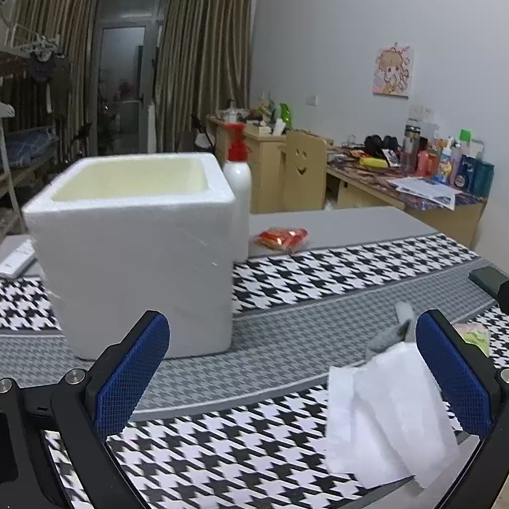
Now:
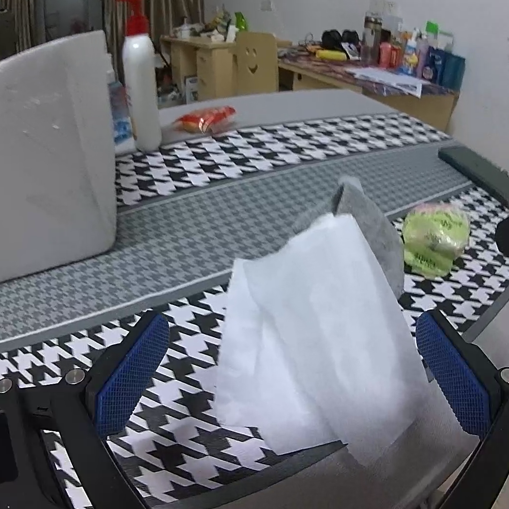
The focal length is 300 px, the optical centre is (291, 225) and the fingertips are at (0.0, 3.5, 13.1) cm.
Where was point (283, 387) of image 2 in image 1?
[370, 448]
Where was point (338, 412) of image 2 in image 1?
[408, 459]
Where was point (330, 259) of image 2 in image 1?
[402, 371]
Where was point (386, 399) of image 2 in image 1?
[434, 454]
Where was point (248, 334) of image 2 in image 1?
[345, 417]
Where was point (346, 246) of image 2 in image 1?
[412, 364]
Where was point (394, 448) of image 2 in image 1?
[437, 481]
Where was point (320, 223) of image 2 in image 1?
[396, 348]
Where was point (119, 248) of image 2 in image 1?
[234, 350]
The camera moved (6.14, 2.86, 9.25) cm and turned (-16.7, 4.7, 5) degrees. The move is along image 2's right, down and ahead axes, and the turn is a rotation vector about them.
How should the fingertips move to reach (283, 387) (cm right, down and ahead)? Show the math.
In image 1: (370, 448)
Lens distortion: too large to triangulate
Depth ≈ 13.8 cm
Right of the camera ≈ -0.4 cm
Down from the camera ≈ 8.3 cm
Offset = (right, down, depth) - fingertips = (-0.4, 8.3, 13.8) - (0.0, 3.5, 13.1) = (-0.4, 4.8, 0.7) cm
Between the fingers? no
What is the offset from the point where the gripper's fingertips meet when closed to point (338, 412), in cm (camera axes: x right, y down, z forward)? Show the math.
In image 1: (408, 459)
Lens distortion: too large to triangulate
Depth ≈ 11.4 cm
Right of the camera ≈ 2.1 cm
Down from the camera ≈ 8.4 cm
Offset = (right, down, depth) - fingertips = (2.1, 8.4, 11.4) - (0.0, 3.5, 13.1) = (2.1, 4.9, -1.7) cm
Between the fingers? no
